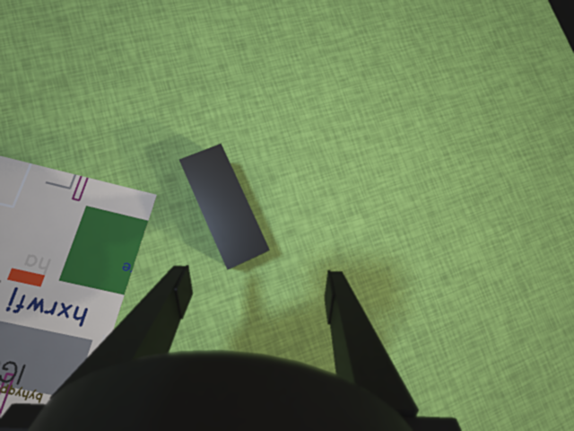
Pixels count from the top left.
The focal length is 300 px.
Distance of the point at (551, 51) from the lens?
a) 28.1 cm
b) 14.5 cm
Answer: a
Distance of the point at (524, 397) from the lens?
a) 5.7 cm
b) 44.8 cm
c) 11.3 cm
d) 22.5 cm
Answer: d
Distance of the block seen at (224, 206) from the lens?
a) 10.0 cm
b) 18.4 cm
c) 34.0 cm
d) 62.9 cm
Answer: b
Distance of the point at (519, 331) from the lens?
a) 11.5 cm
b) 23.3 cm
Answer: b
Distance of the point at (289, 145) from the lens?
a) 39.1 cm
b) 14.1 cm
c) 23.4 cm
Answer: c
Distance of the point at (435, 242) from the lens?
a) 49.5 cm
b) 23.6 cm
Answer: b
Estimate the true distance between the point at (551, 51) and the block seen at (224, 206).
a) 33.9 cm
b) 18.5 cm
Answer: a
